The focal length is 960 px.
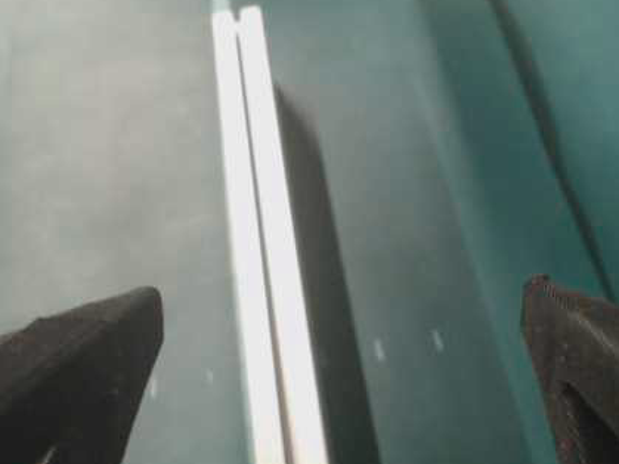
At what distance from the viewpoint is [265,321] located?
1.521 feet

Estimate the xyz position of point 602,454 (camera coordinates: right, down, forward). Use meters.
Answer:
(0.039, 0.030, 0.127)

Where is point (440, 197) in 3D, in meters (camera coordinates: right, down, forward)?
(0.074, -0.019, 0.543)

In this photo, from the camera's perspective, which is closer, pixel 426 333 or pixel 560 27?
pixel 426 333

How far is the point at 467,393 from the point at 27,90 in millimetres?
374

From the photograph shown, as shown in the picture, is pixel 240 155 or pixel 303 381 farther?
pixel 240 155

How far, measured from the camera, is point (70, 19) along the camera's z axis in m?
0.703

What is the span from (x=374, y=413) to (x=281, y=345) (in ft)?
0.181

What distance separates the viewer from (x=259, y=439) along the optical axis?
1.378ft

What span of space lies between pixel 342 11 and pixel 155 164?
179 millimetres

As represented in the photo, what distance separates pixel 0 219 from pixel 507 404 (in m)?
0.317

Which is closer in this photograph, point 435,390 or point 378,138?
point 435,390

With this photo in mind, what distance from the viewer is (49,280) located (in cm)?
53.7

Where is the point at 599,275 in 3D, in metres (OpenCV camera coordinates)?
(0.149, 0.022, 0.494)

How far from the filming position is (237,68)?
23.14 inches

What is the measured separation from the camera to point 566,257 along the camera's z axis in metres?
0.504

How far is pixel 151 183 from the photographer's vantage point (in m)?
0.579

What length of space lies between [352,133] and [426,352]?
0.549 feet

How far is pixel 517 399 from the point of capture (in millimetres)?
450

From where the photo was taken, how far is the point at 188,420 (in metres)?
0.465

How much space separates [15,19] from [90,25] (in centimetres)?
6.1
